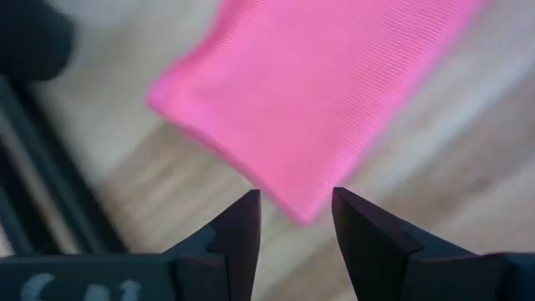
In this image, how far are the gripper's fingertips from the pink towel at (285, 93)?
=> 9.0 cm
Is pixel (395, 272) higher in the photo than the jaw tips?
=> no
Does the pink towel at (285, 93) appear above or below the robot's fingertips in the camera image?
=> above
